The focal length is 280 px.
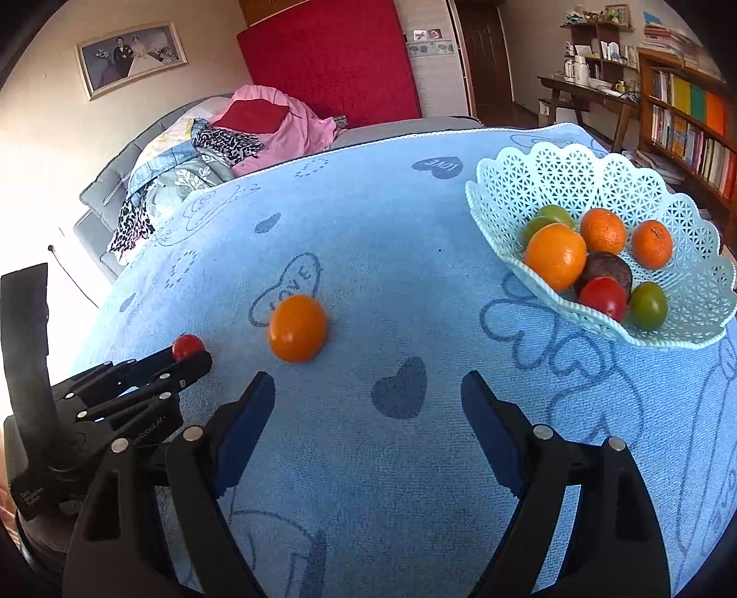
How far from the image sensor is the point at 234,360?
19.3 centimetres

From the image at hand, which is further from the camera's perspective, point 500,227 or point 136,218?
point 136,218

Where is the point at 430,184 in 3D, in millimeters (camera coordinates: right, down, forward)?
(71, -127, 283)

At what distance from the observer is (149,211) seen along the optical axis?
2.744 feet

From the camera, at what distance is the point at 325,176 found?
1.215ft

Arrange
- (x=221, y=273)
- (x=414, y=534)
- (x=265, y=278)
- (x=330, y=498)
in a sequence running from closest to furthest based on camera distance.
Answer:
(x=414, y=534), (x=330, y=498), (x=265, y=278), (x=221, y=273)

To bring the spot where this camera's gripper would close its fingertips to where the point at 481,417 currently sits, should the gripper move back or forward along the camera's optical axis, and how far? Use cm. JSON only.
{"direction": "back", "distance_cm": 3.9}

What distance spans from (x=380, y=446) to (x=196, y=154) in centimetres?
130.3

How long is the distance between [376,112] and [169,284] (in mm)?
2948

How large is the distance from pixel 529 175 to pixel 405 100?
290.6cm

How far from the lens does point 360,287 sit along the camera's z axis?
0.210m

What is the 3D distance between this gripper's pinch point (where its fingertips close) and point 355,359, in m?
0.043

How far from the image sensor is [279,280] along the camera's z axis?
24.0 centimetres

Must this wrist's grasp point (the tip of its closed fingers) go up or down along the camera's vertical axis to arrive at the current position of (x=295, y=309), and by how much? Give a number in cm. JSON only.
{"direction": "up", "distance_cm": 3.2}

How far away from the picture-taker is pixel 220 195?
0.436 metres

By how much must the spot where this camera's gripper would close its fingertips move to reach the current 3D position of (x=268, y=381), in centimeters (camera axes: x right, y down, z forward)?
(-4.1, -0.4, -2.1)

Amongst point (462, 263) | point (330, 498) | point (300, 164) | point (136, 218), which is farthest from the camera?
point (136, 218)

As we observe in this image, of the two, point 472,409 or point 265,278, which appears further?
point 265,278

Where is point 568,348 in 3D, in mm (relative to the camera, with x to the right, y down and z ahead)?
(118, 27, 132)

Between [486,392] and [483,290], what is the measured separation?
0.334 feet

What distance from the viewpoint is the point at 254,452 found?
0.143 meters

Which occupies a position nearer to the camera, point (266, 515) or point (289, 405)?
point (266, 515)

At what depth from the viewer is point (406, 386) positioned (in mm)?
152

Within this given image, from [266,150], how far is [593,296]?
1450mm

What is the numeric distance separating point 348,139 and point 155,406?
2043 millimetres

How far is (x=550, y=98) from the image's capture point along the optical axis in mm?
2198

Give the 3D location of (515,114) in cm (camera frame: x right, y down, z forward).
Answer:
(213.9, -266.2, 295.3)
